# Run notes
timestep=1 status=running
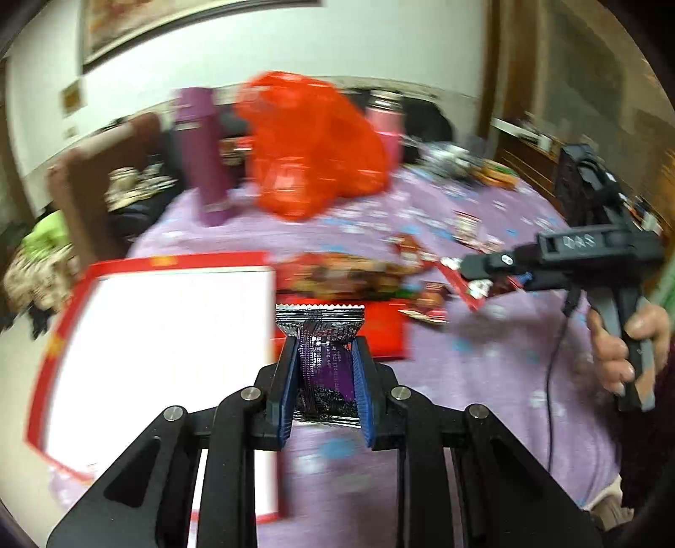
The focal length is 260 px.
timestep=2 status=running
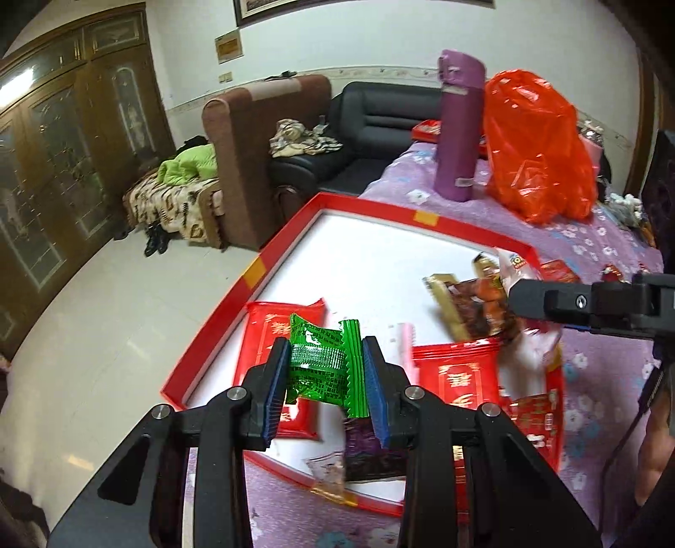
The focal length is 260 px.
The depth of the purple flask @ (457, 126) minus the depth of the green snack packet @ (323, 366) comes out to 17.0 cm.
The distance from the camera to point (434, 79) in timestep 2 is 121.1 cm.
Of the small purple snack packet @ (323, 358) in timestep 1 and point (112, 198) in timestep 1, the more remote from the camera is point (112, 198) in timestep 1.
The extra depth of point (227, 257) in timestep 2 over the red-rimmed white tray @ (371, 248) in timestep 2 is 127.2 cm.
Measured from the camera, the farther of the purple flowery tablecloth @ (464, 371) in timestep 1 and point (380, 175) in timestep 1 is point (380, 175) in timestep 1.
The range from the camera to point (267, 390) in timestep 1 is 8.1 cm.
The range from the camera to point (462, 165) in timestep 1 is 53.0 cm.
